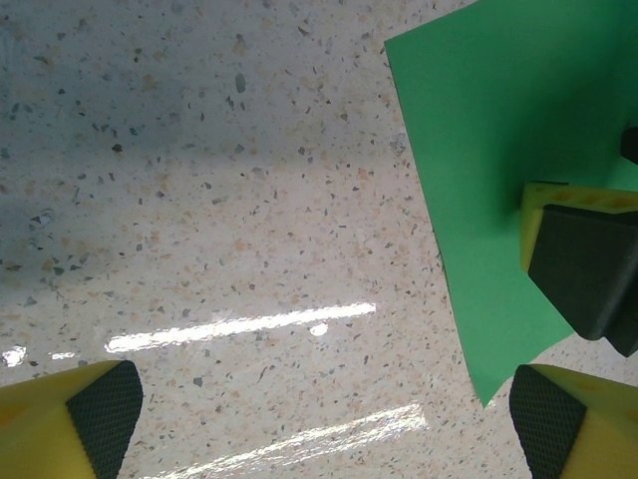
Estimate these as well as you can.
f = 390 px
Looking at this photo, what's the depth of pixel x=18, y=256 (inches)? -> 4.2 inches
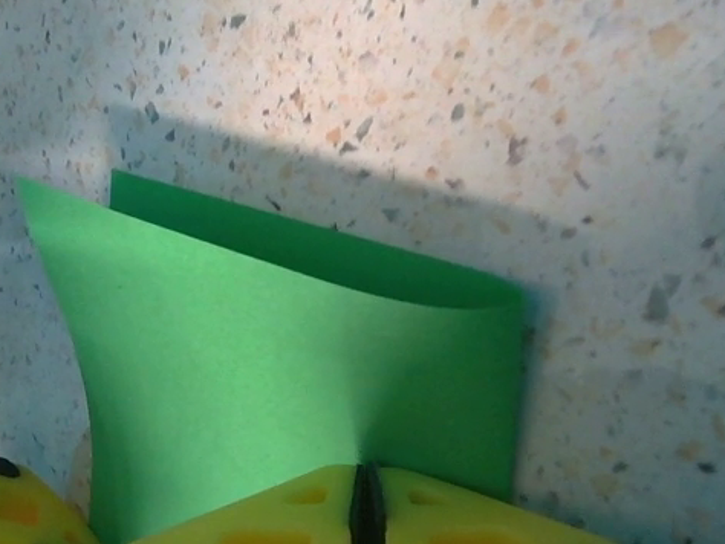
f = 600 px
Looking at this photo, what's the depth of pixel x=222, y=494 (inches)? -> 4.6 inches
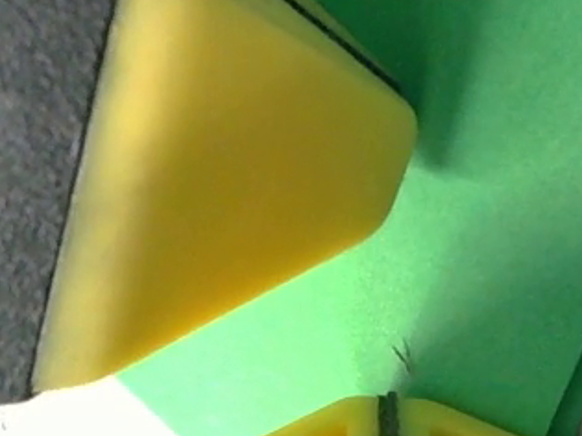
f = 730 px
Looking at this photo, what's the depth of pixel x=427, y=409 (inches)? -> 3.4 inches
